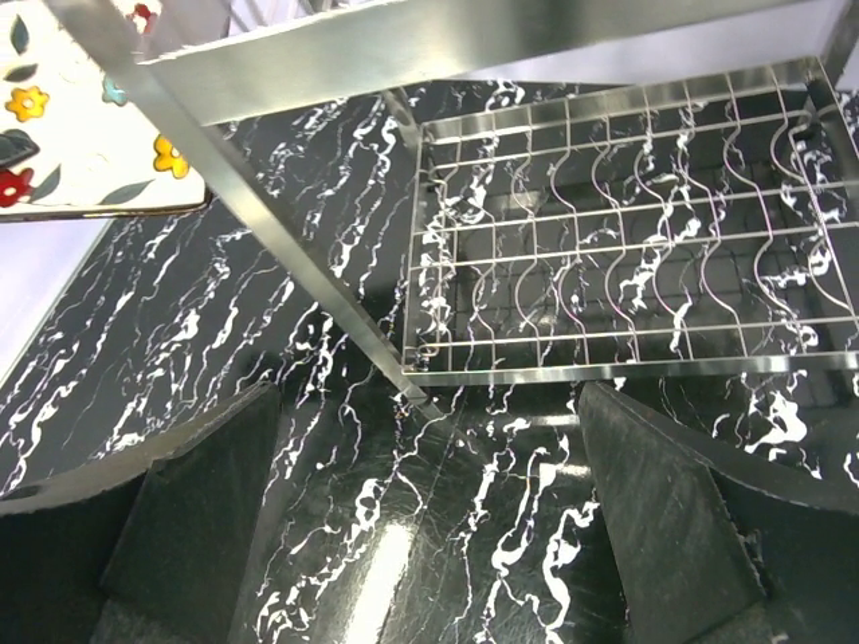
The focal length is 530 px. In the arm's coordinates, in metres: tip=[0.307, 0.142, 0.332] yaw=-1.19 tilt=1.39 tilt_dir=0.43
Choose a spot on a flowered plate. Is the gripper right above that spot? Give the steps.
Flowered plate: pixel (82, 154)
Spot straight below the gripper: (544, 541)
Offset right in the picture ≈ -0.308 m
Offset up in the picture ≈ 0.267 m
Picture right, in the arm's axes = (cos(yaw), sin(yaw)) = (cos(-1.19), sin(-1.19)) = (0.372, -0.928)
Picture up, in the arm's axes = (-sin(yaw), cos(yaw)) = (0.928, 0.372)
Move = offset right × picture right + offset up × picture up = -0.308 × (0.372, -0.928) + 0.267 × (0.928, 0.372) = (0.133, 0.385) m
Target = tip + move = (0.307, 0.142) + (0.133, 0.385) = (0.440, 0.527) m
Distance to move = √(0.133² + 0.385²) = 0.407 m
Lined up (within 0.02 m)? 0.407 ≥ 0.02, so no
